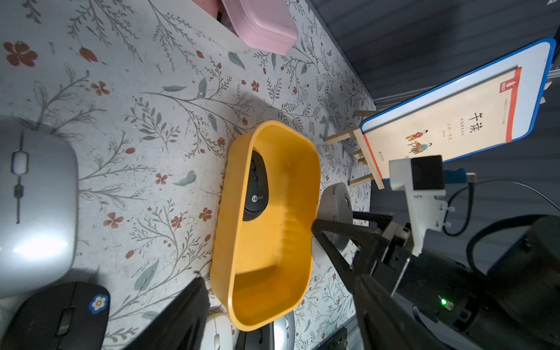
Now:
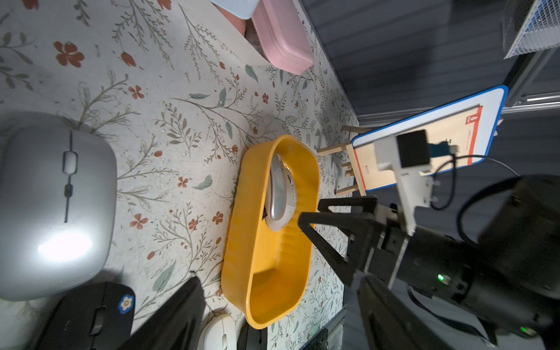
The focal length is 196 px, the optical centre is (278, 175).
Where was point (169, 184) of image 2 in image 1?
[146, 182]
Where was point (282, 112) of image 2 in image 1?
[277, 100]
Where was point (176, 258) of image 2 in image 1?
[159, 257]
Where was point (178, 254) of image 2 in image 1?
[161, 253]
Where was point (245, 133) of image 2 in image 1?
[233, 125]
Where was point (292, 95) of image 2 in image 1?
[289, 81]
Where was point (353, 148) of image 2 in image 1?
[363, 133]
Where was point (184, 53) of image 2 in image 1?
[153, 44]
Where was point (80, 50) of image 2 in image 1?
[32, 48]
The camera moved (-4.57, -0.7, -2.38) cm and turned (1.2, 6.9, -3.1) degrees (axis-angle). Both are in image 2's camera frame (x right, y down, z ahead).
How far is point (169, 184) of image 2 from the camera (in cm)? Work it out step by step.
Match in image 1: (146, 182)
Lens distortion: small
With the camera's turn undone = (146, 182) rotated by (-1.2, -6.9, 3.1) degrees = (108, 178)
Shift in x = 108 - 169 = -61 px
Pixels from centre = 108 - 278 = -170 px
Depth = (focal length * move right - pixels from centre * move ahead) / shift = (196 * (-4.57) - (-170) * (-2.38)) / (-61) = (-895.72 - 404.6) / (-61) = -1300.32 / (-61) = 21.3 cm
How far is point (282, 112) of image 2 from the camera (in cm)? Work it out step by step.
Match in image 1: (277, 100)
Lens distortion: small
With the camera's turn undone = (277, 100) rotated by (-1.2, -6.9, 3.1) degrees = (257, 104)
Shift in x = 257 - 282 = -25 px
Pixels from centre = 257 - 278 = -21 px
Depth = (focal length * move right - pixels from centre * move ahead) / shift = (196 * (-4.57) - (-21) * (-2.38)) / (-25) = (-895.72 - 49.98) / (-25) = -945.7 / (-25) = 37.8 cm
